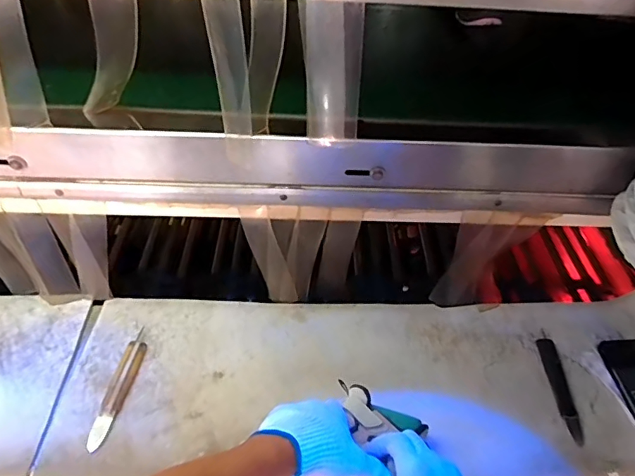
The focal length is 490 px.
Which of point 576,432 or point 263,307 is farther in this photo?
point 263,307

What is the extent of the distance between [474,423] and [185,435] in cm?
40.3

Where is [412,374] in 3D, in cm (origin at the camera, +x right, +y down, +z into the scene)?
(14.7, 21.1, 74.2)

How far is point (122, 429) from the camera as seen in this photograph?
0.683 metres

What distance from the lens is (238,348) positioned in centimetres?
77.9

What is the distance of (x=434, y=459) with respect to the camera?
53.2cm

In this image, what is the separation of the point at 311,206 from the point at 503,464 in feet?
1.439

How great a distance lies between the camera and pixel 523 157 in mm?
710

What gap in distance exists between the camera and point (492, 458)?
647 mm

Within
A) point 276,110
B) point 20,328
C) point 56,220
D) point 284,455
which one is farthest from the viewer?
point 20,328

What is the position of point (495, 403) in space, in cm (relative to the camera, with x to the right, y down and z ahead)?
(26.6, 24.8, 71.6)

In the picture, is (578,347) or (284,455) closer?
(284,455)

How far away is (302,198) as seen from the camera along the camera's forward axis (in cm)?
69.1

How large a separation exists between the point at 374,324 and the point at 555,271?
1.446 ft

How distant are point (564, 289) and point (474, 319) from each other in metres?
0.279

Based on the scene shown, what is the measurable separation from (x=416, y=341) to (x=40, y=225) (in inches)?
23.80

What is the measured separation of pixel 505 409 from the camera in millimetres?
708

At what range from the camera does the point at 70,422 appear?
0.686 meters

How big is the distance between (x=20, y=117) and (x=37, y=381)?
383 mm

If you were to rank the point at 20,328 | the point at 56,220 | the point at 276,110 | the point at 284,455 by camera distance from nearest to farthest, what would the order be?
the point at 284,455 < the point at 276,110 < the point at 56,220 < the point at 20,328

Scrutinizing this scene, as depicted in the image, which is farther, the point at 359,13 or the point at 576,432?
the point at 576,432

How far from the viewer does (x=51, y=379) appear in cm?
73.7

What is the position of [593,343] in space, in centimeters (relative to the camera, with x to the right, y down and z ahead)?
(46.0, 17.6, 78.9)
